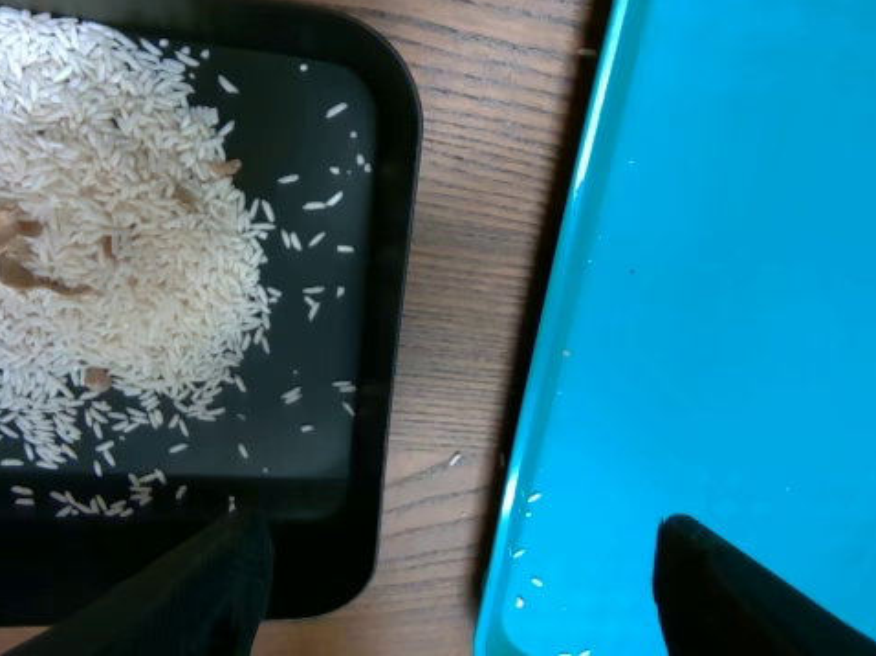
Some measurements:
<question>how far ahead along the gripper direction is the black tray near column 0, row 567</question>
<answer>2.9 inches</answer>
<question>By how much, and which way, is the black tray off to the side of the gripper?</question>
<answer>Left 6.3 inches</answer>
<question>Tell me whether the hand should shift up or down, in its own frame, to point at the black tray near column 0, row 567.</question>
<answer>Down</answer>
